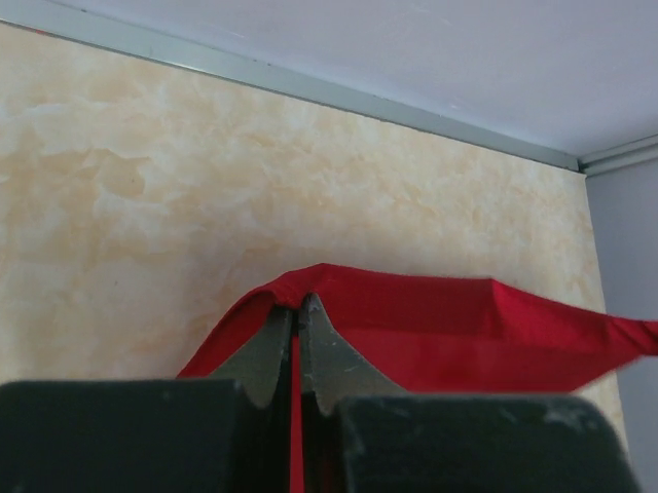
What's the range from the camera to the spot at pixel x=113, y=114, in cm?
26.5

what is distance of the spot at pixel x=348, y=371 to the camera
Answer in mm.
83

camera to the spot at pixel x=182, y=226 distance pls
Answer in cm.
28.1

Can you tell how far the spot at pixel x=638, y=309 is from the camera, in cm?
66.8

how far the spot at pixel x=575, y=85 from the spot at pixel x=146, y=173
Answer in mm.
421

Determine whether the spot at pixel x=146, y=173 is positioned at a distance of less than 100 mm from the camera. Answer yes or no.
No.

